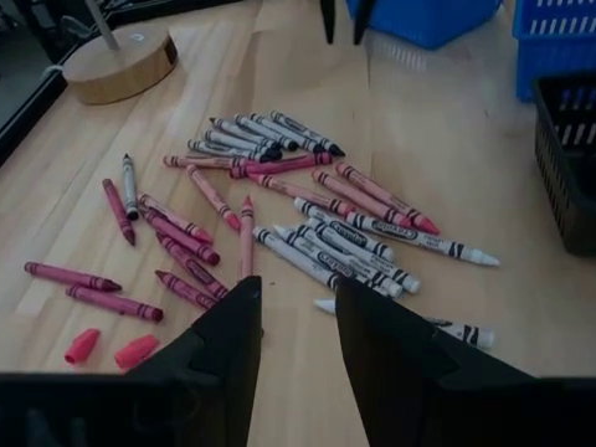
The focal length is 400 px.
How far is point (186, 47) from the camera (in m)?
0.52
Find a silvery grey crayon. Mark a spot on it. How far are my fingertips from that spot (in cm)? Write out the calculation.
Where the fingertips would meet: pixel (303, 297), depth ≈ 11.0 cm
Silvery grey crayon: pixel (405, 235), depth ≈ 24.8 cm
Forward = object depth - fingertip depth = 24.8 - 11.0 = 13.8 cm
Right of the fingertips ≈ 7.6 cm
Down from the fingertips ≈ -1.4 cm
Straight-line distance = √(forward² + right² + down²) = √(13.8² + 7.6² + (-1.4)²) = 15.8 cm
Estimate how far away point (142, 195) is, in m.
0.33
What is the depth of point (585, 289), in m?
0.21
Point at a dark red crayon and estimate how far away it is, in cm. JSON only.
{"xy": [49, 272], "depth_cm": 29.7}
